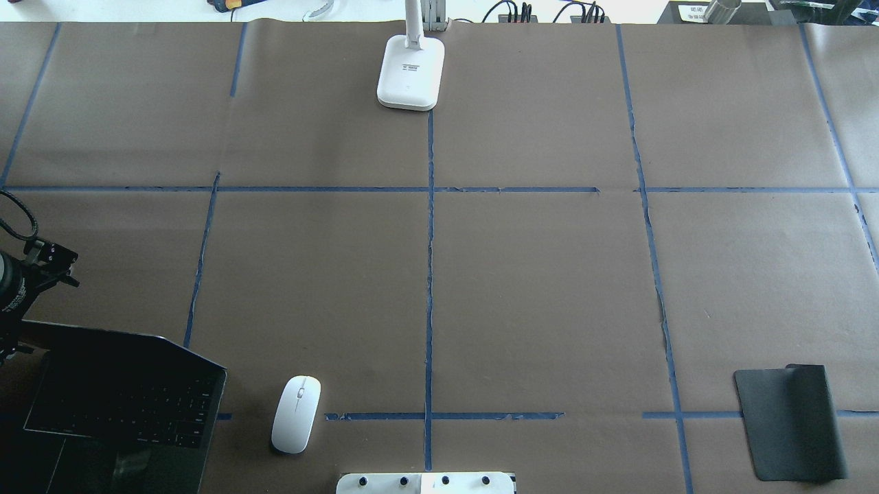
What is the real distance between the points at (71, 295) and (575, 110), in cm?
98.1
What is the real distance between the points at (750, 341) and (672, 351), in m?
0.133
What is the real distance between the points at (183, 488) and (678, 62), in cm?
119.1
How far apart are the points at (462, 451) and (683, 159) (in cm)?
67.6
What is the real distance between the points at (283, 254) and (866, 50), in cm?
127.6
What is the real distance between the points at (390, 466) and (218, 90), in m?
0.791
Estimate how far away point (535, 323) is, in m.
0.813
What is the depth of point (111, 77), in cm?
98.1
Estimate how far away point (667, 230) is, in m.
0.873
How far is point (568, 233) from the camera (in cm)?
86.7
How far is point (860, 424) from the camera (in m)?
0.760
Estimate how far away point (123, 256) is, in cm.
84.8
